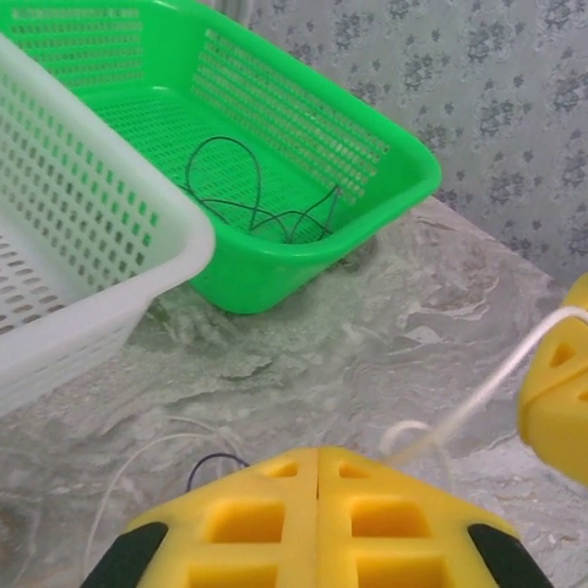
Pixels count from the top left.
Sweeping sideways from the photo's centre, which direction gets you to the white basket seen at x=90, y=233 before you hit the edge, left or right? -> left
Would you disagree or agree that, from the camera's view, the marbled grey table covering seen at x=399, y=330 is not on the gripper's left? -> agree
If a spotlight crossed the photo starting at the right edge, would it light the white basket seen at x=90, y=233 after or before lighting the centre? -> after
